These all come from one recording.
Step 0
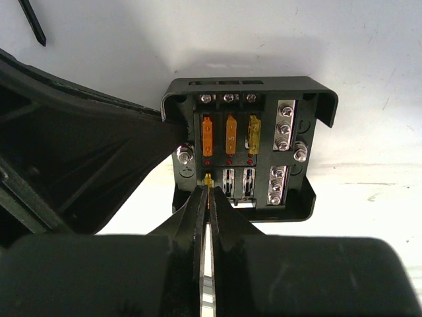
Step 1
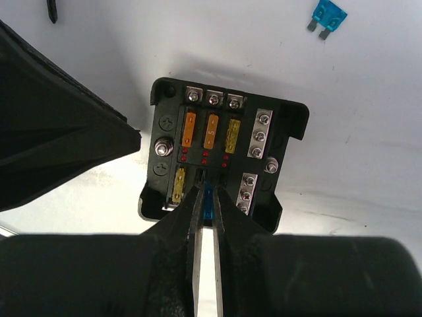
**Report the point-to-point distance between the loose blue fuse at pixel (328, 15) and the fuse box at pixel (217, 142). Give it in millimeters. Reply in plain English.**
approx 106 mm

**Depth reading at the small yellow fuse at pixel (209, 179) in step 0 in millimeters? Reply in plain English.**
About 160 mm from the camera.

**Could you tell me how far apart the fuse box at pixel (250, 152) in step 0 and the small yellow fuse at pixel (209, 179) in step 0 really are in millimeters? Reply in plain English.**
Best guess: 31 mm.

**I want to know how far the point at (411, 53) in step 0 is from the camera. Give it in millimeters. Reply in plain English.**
I'd estimate 152 mm.

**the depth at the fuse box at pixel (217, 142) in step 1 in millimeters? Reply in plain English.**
Around 157 mm.

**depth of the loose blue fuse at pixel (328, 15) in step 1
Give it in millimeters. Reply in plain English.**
Close to 162 mm.

